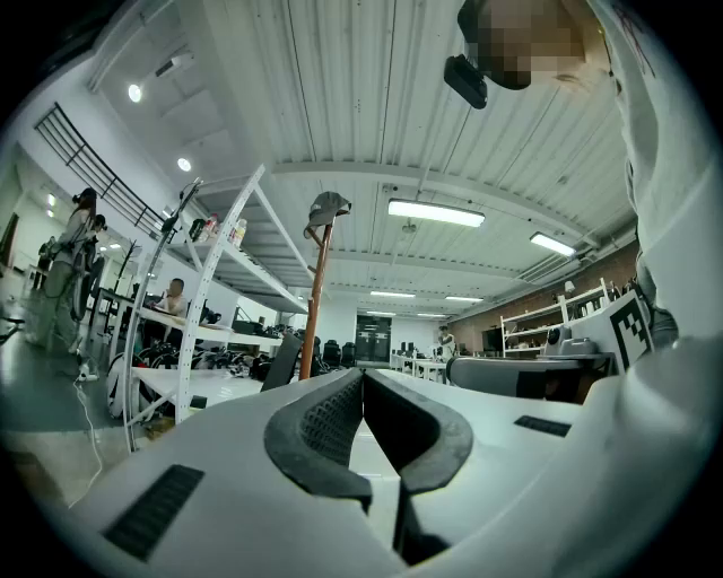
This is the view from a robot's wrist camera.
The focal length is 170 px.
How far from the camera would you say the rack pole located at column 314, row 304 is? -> Looks like 58.3 centimeters.
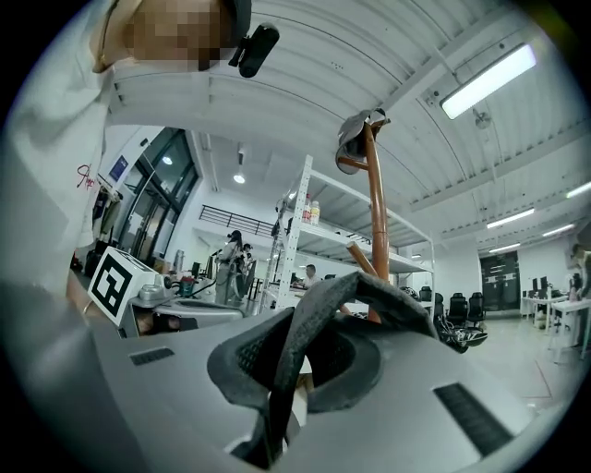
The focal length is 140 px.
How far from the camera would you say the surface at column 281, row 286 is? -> Looks like 66.5 centimeters.
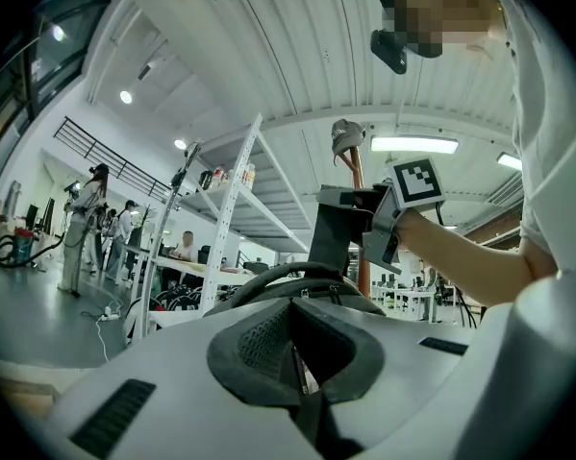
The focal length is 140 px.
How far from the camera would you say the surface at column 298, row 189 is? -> Looks like 321.5 centimeters.
